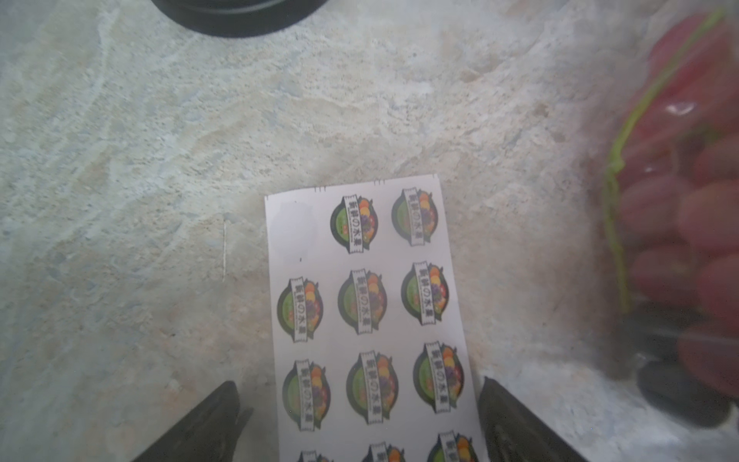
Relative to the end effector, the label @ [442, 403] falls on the right.
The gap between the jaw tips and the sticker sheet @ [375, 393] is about 7 millimetres.
